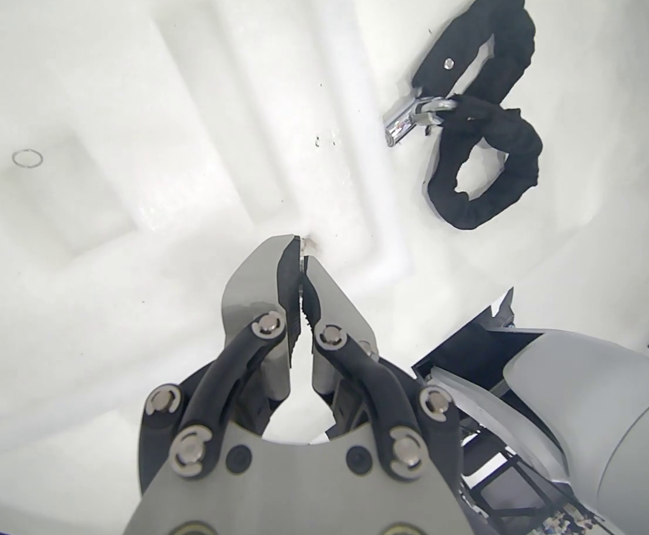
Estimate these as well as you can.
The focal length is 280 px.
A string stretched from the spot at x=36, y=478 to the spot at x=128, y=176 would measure 309 mm.
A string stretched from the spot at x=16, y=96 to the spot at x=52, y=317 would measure 113 mm.
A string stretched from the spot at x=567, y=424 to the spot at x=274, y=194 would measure 522 mm.
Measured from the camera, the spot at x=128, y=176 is 132 mm away.
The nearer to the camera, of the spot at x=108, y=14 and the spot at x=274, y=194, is the spot at x=108, y=14.
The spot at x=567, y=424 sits 404 mm from the camera.
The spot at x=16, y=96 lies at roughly 97 mm from the camera.
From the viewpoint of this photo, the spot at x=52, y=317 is 142 mm away.
